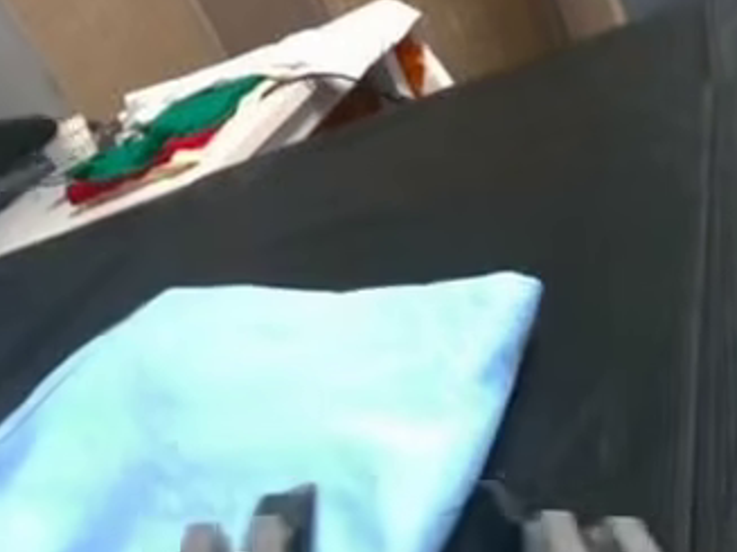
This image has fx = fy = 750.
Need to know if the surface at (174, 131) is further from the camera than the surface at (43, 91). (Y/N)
N.
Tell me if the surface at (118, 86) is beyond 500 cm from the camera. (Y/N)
N.
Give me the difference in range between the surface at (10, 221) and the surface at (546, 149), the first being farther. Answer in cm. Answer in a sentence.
The surface at (10, 221) is farther from the camera than the surface at (546, 149) by 76.2 cm.
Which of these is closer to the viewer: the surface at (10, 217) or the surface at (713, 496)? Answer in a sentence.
Checking the surface at (10, 217) against the surface at (713, 496), the one with less depth is the surface at (713, 496).
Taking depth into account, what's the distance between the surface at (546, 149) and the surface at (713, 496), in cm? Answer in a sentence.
In the real scene, the surface at (546, 149) and the surface at (713, 496) are separated by 26.9 cm, point to point.
